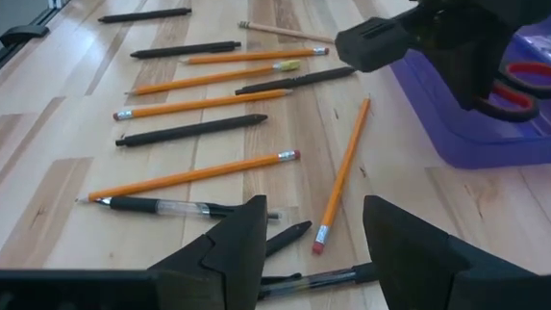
**Question:** Point [528, 44] and point [461, 148]: which one is nearer to the camera?
**Answer:** point [461, 148]

**Question:** closer to camera: point [278, 142] or point [539, 35]?
**Answer:** point [278, 142]

**Question:** What's the camera depth reading for point [3, 187]?
**Answer:** 27.1 centimetres

**Question:** Which object has the greater depth, point [384, 209] or point [349, 12]?
**Answer:** point [349, 12]

